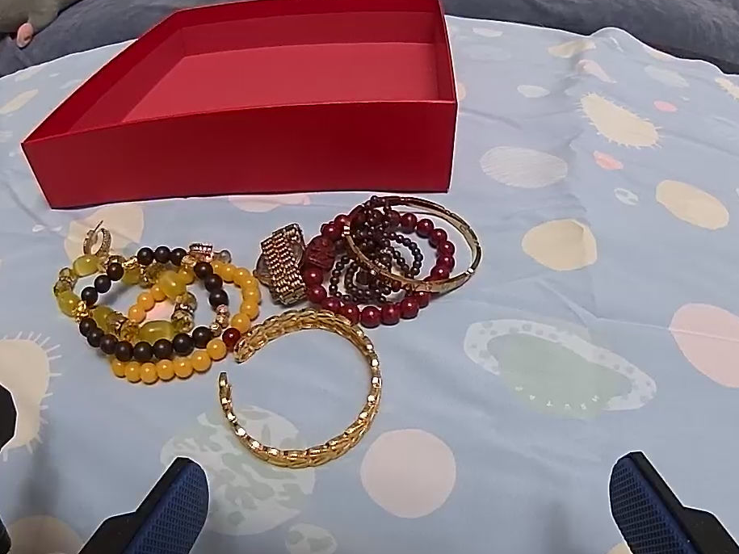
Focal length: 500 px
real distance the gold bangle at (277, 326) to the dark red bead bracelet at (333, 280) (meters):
0.03
